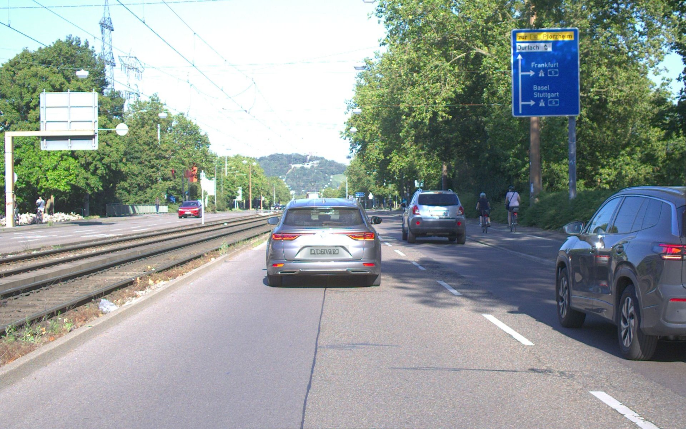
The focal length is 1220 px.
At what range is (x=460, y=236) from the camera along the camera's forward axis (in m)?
38.2

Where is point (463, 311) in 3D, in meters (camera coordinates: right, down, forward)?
(1.60, 1.31, 15.93)

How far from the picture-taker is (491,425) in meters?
8.13

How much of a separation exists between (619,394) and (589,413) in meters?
1.00

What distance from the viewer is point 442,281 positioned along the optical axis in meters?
21.0

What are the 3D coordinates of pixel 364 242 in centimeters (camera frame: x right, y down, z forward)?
(36, 49, 1834)

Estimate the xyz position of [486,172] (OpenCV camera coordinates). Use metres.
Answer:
(8.84, -2.26, 74.16)

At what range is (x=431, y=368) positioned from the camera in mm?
10736

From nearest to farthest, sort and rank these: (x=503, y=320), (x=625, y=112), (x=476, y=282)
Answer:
(x=503, y=320) → (x=476, y=282) → (x=625, y=112)

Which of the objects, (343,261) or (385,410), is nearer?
(385,410)

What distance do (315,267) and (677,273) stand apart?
861 centimetres

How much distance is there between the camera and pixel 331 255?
18512 millimetres

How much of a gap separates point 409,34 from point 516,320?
43.8m

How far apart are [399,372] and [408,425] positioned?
234cm

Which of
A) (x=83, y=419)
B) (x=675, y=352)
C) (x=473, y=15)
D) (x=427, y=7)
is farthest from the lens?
(x=473, y=15)

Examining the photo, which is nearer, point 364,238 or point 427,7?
point 364,238

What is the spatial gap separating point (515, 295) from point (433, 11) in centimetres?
4151

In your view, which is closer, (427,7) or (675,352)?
(675,352)

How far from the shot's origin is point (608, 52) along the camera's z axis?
188 ft

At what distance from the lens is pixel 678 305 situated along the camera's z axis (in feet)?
33.6

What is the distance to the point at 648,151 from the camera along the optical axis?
6025cm

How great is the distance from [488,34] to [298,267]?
4227 centimetres

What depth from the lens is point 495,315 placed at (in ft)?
50.7
